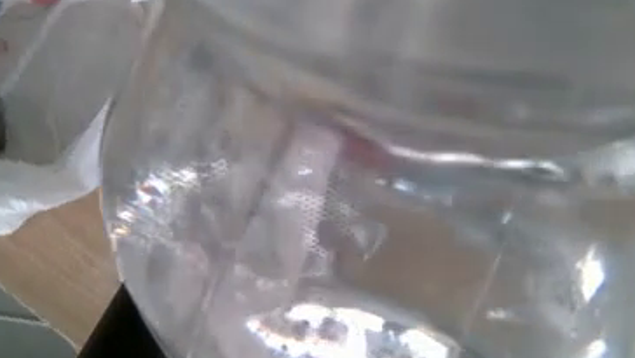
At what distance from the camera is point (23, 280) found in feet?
1.525

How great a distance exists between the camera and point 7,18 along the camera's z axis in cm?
54.3

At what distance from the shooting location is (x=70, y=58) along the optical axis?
543 mm

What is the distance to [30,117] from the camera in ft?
1.682

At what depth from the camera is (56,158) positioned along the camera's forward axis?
1.639ft

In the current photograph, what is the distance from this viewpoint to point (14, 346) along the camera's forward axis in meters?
0.964

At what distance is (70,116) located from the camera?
1.714 feet

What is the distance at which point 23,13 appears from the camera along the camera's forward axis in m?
0.546

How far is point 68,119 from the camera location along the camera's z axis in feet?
1.707
